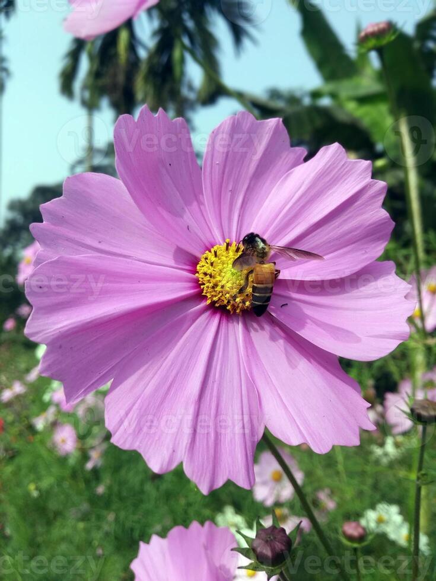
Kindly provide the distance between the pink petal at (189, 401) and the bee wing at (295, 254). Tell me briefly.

Roughly 37 millimetres in a straight line.

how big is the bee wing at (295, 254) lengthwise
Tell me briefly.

I'd guess 11 millimetres.

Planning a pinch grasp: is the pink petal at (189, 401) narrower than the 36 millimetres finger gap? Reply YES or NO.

YES

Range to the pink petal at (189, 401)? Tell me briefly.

The pink petal at (189, 401) sits about 126 millimetres away.

